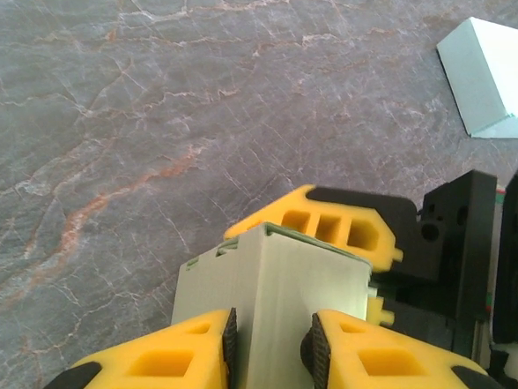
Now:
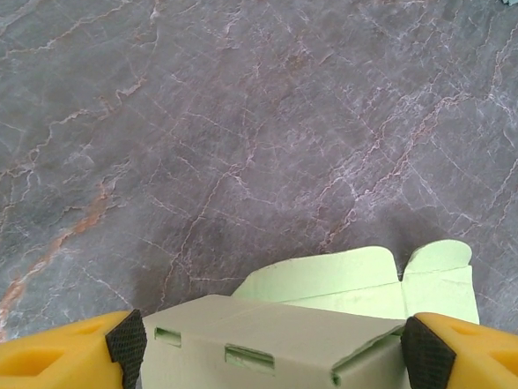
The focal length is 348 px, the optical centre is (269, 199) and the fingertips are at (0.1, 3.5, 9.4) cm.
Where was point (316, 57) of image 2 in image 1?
[353, 121]
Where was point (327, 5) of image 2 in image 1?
[364, 93]
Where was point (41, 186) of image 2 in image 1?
[145, 132]
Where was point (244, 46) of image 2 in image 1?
[309, 96]
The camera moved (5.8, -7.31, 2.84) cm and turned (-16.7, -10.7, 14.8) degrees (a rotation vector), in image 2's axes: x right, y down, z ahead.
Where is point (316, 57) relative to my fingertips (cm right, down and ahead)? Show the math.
In image 1: (353, 121)
Lens distortion: small
Corrected for the turn = (353, 121) rotated by (16.7, 10.7, -14.8) degrees = (399, -39)
Shift in y = -39 − 57 = -96 px
Pixels from centre = -39 − 199 = -238 px
Depth = (focal length × move down − pixels from centre × move ahead) ÷ shift = (348 × (-7.31) − (-238) × 2.84) ÷ (-96) = (-2543.88 − (-675.92)) ÷ (-96) = -1867.96 ÷ (-96) = 19.5 cm
Right of the camera = (x − centre x) × depth ÷ focal length = (316 − 269) × 19.5 ÷ 348 = 2.6 cm
Down from the camera = (y − centre y) × depth ÷ focal length = (57 − 199) × 19.5 ÷ 348 = -8.0 cm
Offset = (right, down, depth) − fingertips = (2.6, -8.0, 19.5) − (0.1, 3.5, 9.4) = (2.5, -11.5, 10.1) cm
Would closing now pinch that exact spot? no
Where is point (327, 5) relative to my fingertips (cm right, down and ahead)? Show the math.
In image 1: (364, 93)
Lens distortion: small
Corrected for the turn = (364, 93) rotated by (16.7, 10.7, -14.8) degrees = (407, -82)
Shift in y = -82 − 5 = -87 px
Pixels from centre = -82 − 199 = -281 px
Depth = (focal length × move down − pixels from centre × move ahead) ÷ shift = (348 × (-7.31) − (-281) × 2.84) ÷ (-87) = (-2543.88 − (-798.04)) ÷ (-87) = -1745.84 ÷ (-87) = 20.1 cm
Right of the camera = (x − centre x) × depth ÷ focal length = (327 − 269) × 20.1 ÷ 348 = 3.4 cm
Down from the camera = (y − centre y) × depth ÷ focal length = (5 − 199) × 20.1 ÷ 348 = -11.2 cm
Offset = (right, down, depth) − fingertips = (3.4, -11.2, 20.1) − (0.1, 3.5, 9.4) = (3.3, -14.7, 10.7) cm
Would closing now pinch that exact spot? no
